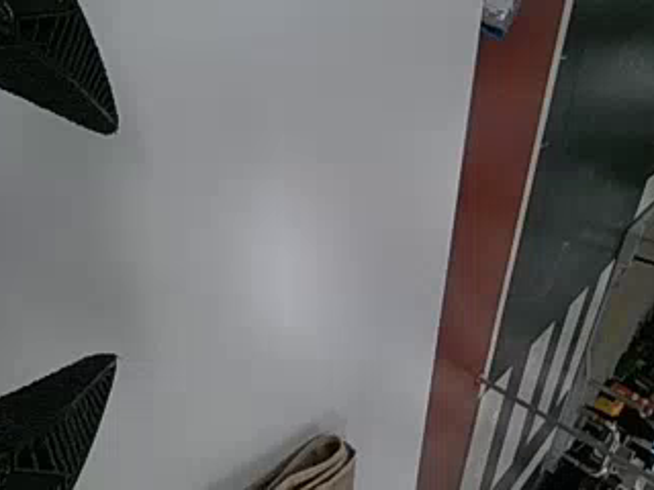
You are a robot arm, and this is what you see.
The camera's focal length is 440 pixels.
Prompt: What's the camera depth reading for the point at x=507, y=50, in m?
Response: 2.17

Prompt: What's the camera depth reading for the point at x=567, y=78, in m?
Response: 2.79

Prompt: What's the camera depth reading for the point at x=448, y=348, in m?
Response: 2.90

Prompt: What's the camera depth reading for the point at x=554, y=464, in m?
Response: 7.12

Prompt: What's the camera depth reading for the point at x=503, y=403, in m?
Response: 4.08

Prompt: What's the camera depth reading for the point at x=518, y=348, in m?
Response: 4.00

Prompt: What's the camera depth reading for the point at x=139, y=368, in m?
Response: 0.29

